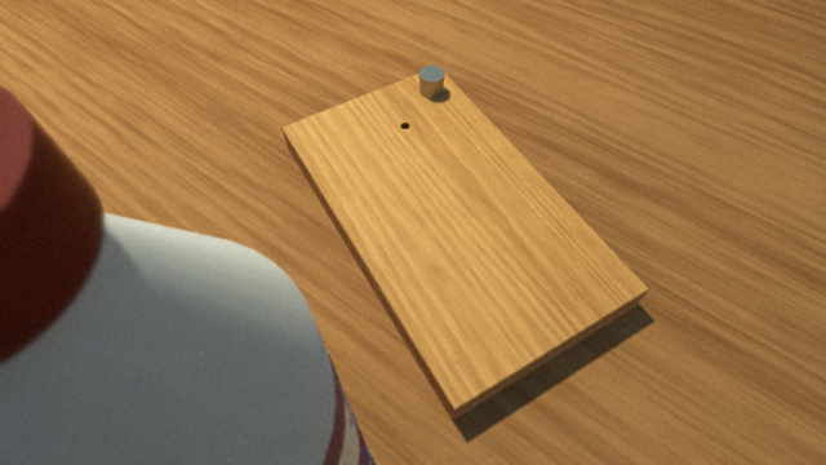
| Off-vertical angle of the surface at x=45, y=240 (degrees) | 0 |
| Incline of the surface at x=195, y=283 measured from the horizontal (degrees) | 63 |
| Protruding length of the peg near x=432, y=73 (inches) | 0.5 |
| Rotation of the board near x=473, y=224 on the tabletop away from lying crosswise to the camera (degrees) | 60 |
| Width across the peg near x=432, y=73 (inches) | 0.6 |
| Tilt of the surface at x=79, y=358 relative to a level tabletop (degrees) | 63 |
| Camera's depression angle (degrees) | 57 |
